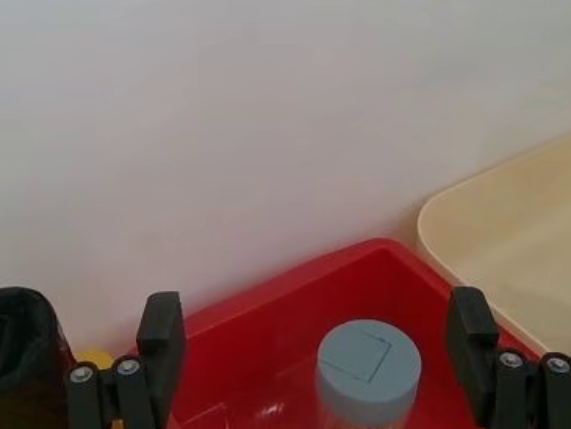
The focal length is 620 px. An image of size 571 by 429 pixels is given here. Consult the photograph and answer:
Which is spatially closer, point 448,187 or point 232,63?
point 232,63

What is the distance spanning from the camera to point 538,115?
451 millimetres

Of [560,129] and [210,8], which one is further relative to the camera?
[560,129]

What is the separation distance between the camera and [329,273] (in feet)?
1.19

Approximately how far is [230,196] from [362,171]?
9.1 cm

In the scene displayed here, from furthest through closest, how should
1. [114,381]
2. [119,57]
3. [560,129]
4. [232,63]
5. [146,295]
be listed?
[560,129] → [146,295] → [232,63] → [119,57] → [114,381]

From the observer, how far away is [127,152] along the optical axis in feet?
0.90

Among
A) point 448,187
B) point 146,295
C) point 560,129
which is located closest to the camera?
point 146,295

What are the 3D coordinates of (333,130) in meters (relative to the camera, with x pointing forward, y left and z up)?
(0.342, -0.027, 0.046)

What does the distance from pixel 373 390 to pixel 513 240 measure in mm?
263

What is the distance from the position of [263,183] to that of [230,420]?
0.14 meters

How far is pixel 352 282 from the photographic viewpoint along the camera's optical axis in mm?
379

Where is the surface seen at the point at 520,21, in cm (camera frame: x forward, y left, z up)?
(38.8, -14.7, 12.0)

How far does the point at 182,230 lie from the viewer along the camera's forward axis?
0.31 m

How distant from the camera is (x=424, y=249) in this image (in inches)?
14.60

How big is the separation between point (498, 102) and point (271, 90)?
0.19 meters

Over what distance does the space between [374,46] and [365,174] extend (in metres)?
0.08

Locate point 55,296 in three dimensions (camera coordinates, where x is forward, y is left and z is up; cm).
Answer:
(28.4, 10.6, -3.8)

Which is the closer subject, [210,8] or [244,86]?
[210,8]

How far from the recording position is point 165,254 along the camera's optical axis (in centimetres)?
31.1

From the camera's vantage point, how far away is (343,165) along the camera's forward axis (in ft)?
1.18

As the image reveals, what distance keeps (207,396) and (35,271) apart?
0.13 metres

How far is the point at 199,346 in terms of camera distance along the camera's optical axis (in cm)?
32.9
